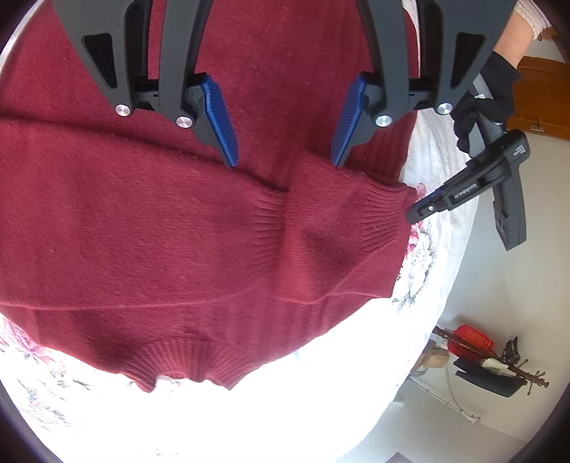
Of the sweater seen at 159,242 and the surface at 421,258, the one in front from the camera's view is the sweater seen at 159,242.
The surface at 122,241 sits 0.130 m from the camera.
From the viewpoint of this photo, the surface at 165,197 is 0.141 m away.
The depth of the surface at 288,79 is 0.153 m.
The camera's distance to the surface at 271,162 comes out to 0.171 m.
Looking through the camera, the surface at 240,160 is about 0.159 m away.
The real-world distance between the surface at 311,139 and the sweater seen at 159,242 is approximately 0.150 m.
